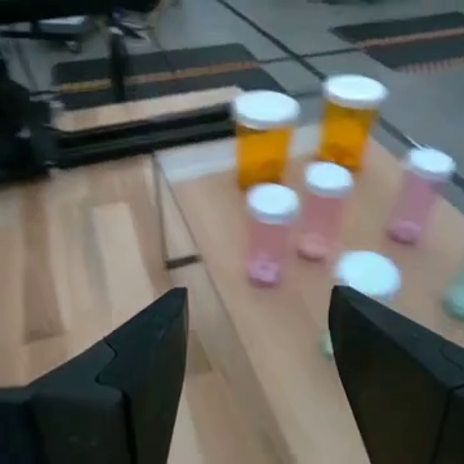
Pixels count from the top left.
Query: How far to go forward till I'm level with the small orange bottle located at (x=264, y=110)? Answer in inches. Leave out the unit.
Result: 8.2
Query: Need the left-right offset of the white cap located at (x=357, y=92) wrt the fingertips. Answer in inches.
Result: 3.6 to the right
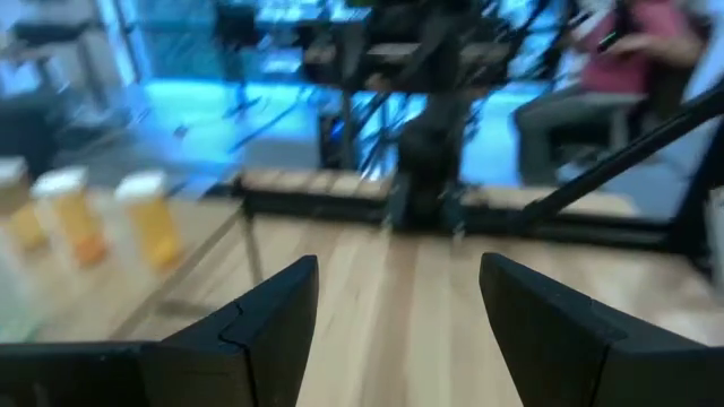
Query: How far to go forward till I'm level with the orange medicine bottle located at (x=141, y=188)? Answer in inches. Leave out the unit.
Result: 5.0
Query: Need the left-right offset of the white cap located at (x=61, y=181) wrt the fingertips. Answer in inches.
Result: 8.3 to the left
